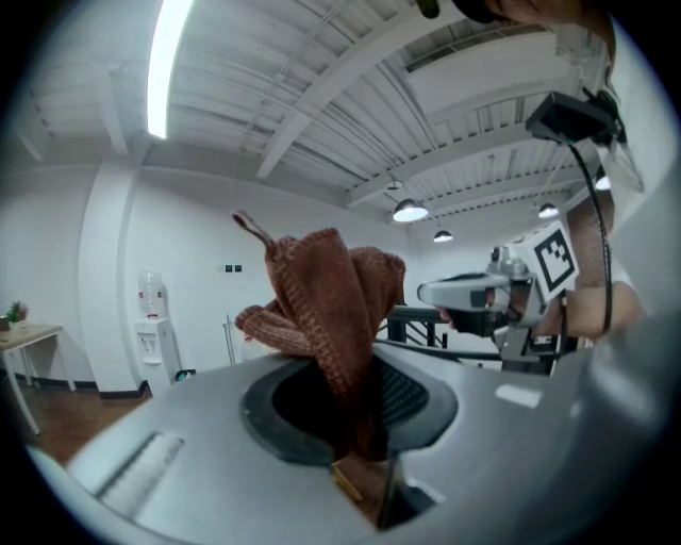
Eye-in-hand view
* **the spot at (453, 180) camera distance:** 108.2 in
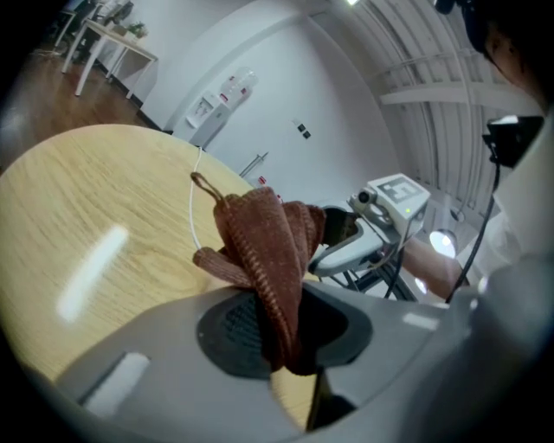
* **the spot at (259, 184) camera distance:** 65.3 in
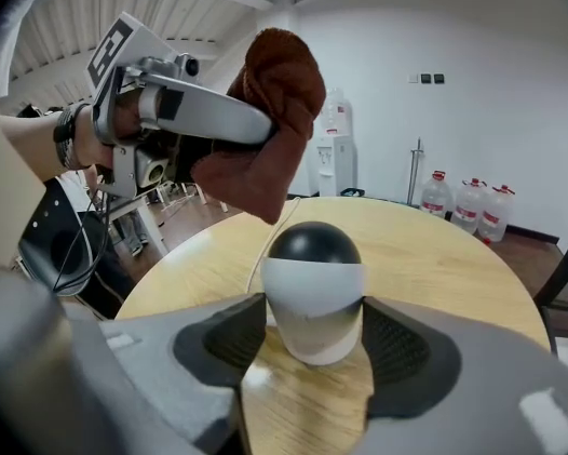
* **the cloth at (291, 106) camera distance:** 4.2 in
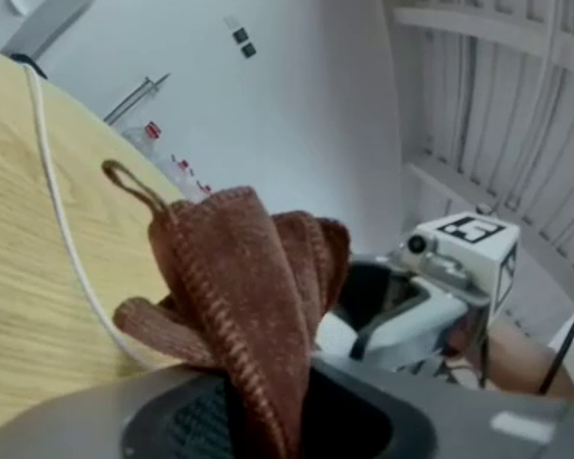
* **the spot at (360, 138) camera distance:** 92.2 in
